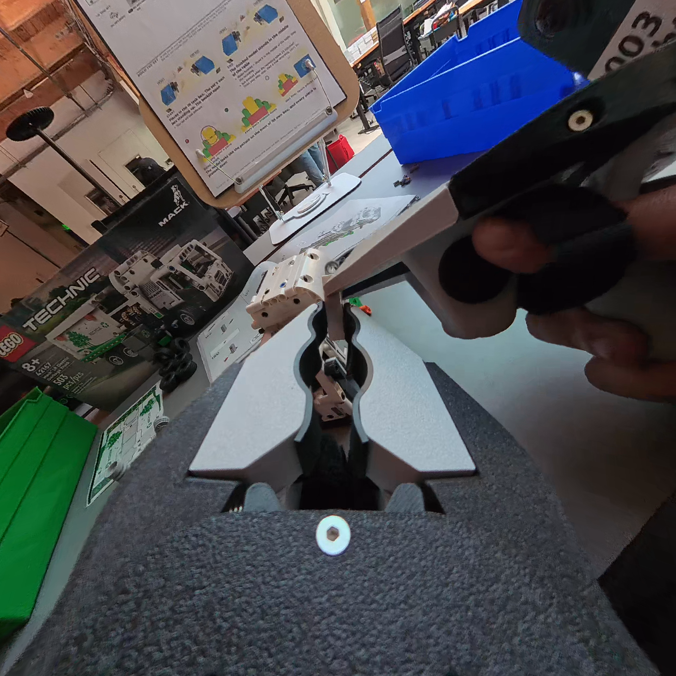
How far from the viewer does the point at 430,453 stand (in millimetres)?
68

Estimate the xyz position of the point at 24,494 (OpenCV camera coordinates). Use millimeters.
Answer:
(-350, 175, 317)

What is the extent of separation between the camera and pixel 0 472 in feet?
1.02

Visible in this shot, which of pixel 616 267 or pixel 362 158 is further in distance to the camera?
pixel 362 158

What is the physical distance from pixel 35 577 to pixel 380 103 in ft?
2.43

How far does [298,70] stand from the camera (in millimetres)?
478

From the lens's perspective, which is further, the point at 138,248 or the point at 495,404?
the point at 138,248

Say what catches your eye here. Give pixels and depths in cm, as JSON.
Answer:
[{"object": "blue bin", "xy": [457, 110], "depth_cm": 36.3}, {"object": "clipboard stand", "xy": [237, 91], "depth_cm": 48.1}, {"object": "green bin", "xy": [29, 475], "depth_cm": 33.3}, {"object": "open booklet", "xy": [226, 340], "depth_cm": 41.7}]

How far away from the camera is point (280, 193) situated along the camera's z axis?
369.9 cm

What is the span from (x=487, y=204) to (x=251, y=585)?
118 mm

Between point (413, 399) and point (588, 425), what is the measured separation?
0.395ft

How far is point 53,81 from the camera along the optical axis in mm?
4637

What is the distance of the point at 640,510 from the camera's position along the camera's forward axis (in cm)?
11.5

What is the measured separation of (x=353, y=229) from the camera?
16.91 inches

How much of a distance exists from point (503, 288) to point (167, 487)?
0.397 ft

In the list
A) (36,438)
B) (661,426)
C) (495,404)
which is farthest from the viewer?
(36,438)

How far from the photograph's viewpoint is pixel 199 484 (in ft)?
0.20

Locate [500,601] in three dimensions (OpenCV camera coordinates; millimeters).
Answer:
(24, 39, 42)
